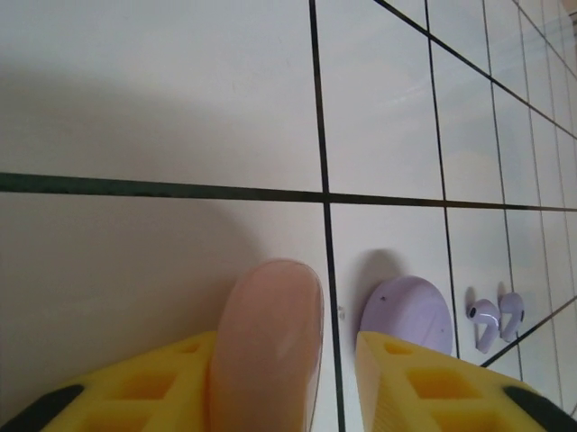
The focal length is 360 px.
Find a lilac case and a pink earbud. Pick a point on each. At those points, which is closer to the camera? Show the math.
Lilac case: at (407, 310), depth ~ 13.2 cm
Pink earbud: at (483, 312), depth ~ 20.3 cm
Compare the depths: 13.2 < 20.3
Closer: lilac case
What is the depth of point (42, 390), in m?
0.073
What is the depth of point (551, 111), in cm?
39.9
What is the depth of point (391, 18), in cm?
18.1
